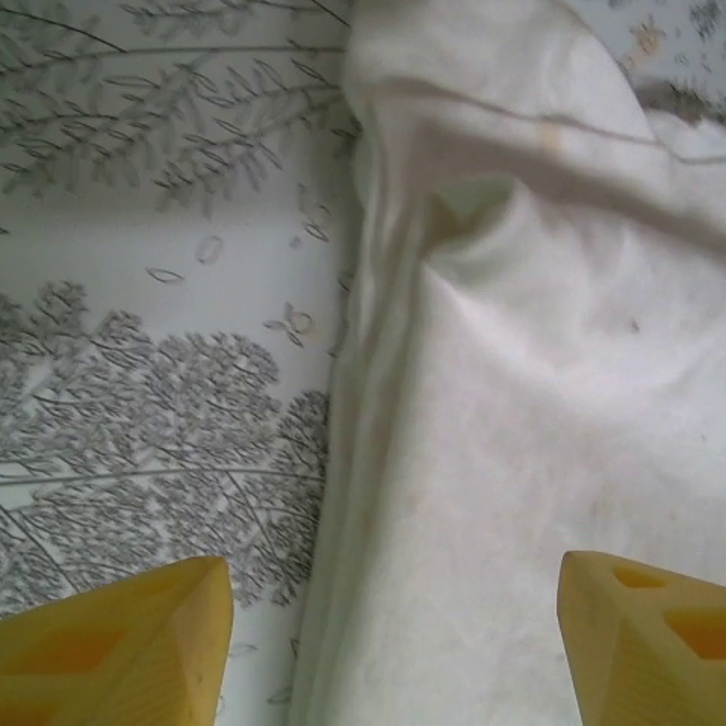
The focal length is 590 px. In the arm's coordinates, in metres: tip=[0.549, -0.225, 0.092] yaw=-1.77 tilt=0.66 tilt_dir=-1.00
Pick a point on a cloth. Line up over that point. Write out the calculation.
Cloth: at (602, 348)
Going straight down, the gripper lands at: (268, 496)
Offset right in the picture ≈ 0.077 m
Offset up in the picture ≈ 0.036 m
Picture right, in the arm's axes = (cos(yaw), sin(yaw)) = (cos(-1.77), sin(-1.77)) = (-0.198, -0.980)
Picture up, in the arm's axes = (-sin(yaw), cos(yaw)) = (0.980, -0.198)
Move = offset right × picture right + offset up × picture up = 0.077 × (-0.198, -0.980) + 0.036 × (0.980, -0.198) = (0.020, -0.083) m
New position = tip + move = (0.549, -0.225) + (0.020, -0.083) = (0.569, -0.308) m
Distance to move = √(0.020² + (-0.083)²) = 0.085 m
Lined up already (within 0.02 m)? 0.085 ≥ 0.02, so no
